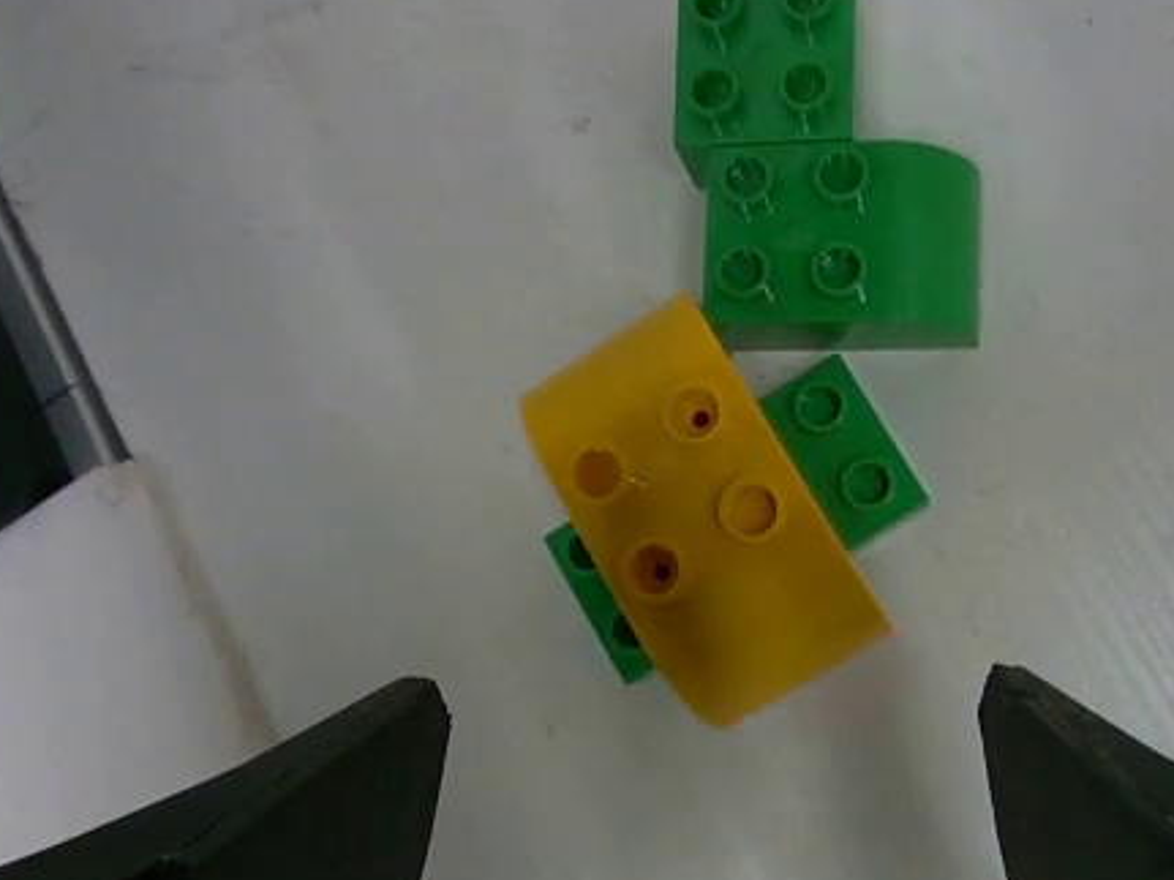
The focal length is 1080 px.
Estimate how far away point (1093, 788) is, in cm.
10.1
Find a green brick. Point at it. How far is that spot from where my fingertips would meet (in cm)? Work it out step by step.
Where the fingertips would meet: pixel (711, 697), depth ~ 14.9 cm
Green brick: pixel (764, 39), depth ~ 18.5 cm
Forward = object depth - fingertip depth = 18.5 - 14.9 = 3.6 cm
Right of the fingertips ~ 0.8 cm
Down from the fingertips ~ -10.9 cm
Total distance = sqrt(forward**2 + right**2 + down**2) = sqrt(3.6**2 + 0.8**2 + (-10.9)**2) = 11.5 cm
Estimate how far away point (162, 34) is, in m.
0.23
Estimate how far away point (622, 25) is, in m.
0.21
